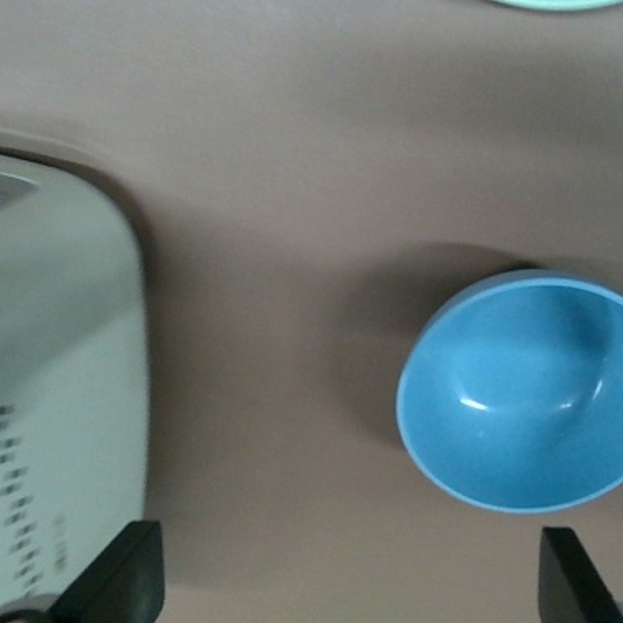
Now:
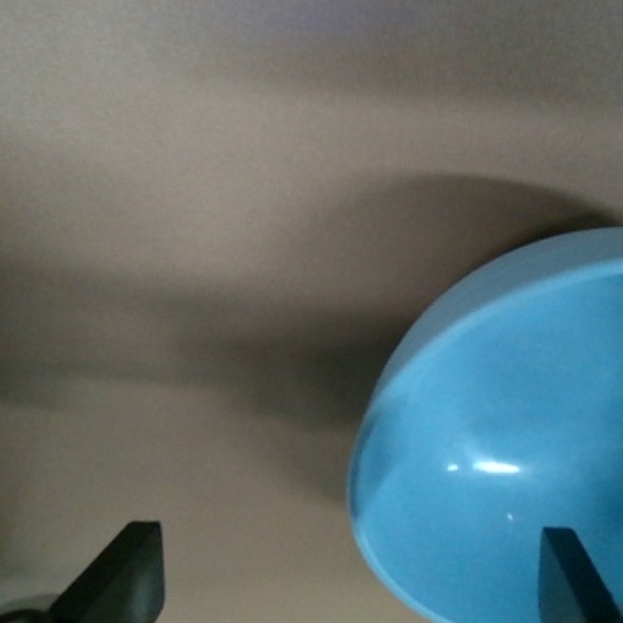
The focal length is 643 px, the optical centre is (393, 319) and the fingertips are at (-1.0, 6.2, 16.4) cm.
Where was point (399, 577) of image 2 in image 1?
[423, 460]
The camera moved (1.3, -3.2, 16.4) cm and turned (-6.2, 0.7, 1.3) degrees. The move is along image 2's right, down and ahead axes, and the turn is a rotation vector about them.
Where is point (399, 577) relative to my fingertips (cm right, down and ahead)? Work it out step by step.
In image 1: (423, 460)
Lens distortion: small
Corrected for the turn = (423, 460) rotated by (6.2, -0.7, -1.3) degrees = (417, 388)
Disparity in y = 388 - 577 = -189 px
Pixels from centre = 388 - 319 = 69 px
Depth = (focal length * move down - pixels from centre * move ahead) / disparity = (643 * (-3.2) - 69 * 16.4) / (-189) = (-2057.6 - 1131.6) / (-189) = -3189.2 / (-189) = 16.9 cm
Right of the camera = (x - centre x) * depth / focal length = (399 - 393) * 16.9 / 643 = 0.2 cm
Down from the camera = (y - centre y) * depth / focal length = (577 - 319) * 16.9 / 643 = 6.8 cm
Offset = (right, down, depth) - fingertips = (0.2, 6.8, 16.9) - (-1.0, 6.2, 16.4) = (1.2, 0.6, 0.5) cm
Would the fingertips close on that exact spot? yes
